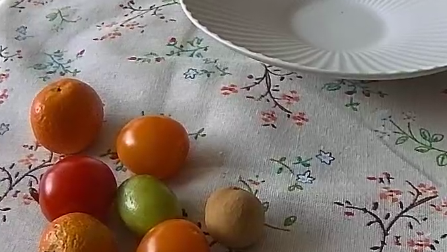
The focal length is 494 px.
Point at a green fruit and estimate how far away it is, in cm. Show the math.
Position in the image: (146, 203)
Endpoints: (118, 215), (171, 190)
Size in the image = √((171 − 118)² + (215 − 190)²) = 59 px
True size ≈ 2.7 cm
Depth = focal length × true size ÷ size in the image = 494 × 2.7 ÷ 59 = 22.6 cm
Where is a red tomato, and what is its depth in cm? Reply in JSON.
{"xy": [77, 187], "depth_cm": 20.8}
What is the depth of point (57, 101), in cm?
23.5
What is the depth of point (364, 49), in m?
0.30
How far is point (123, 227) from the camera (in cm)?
22.3
